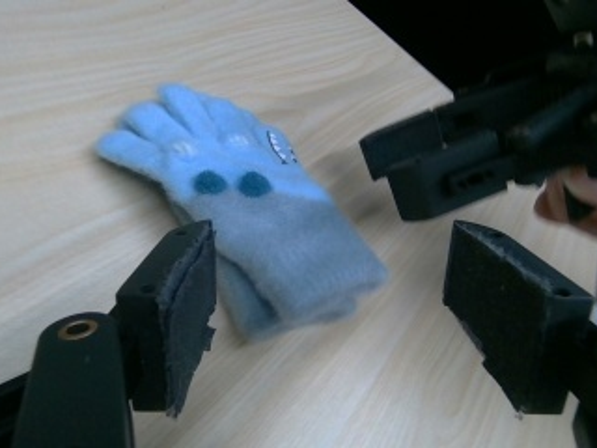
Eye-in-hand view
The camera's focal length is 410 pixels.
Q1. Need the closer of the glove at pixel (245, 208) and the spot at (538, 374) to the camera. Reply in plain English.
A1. The spot at (538, 374) sits closer.

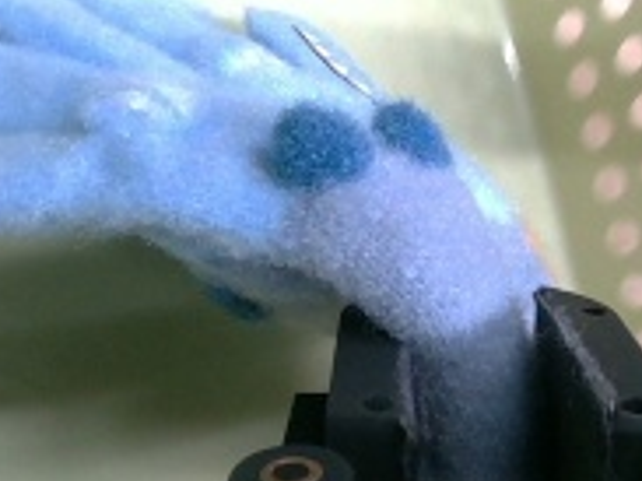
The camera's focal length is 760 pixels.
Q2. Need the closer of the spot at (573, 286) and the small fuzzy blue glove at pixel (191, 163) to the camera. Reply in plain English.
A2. The small fuzzy blue glove at pixel (191, 163) sits closer.

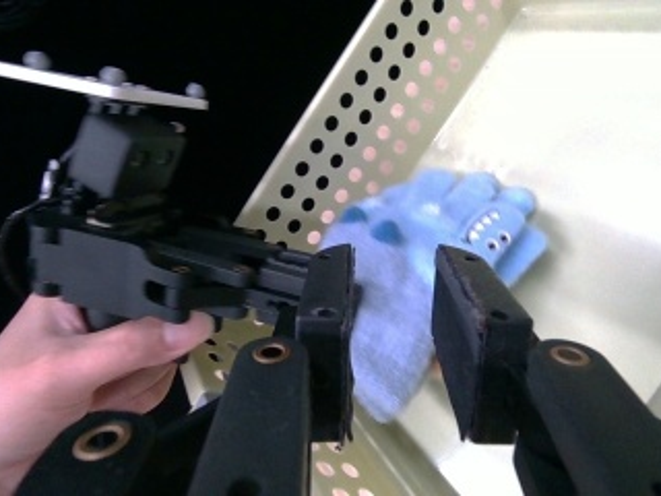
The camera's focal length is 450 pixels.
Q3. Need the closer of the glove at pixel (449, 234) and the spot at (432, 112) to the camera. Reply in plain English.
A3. The glove at pixel (449, 234) sits closer.

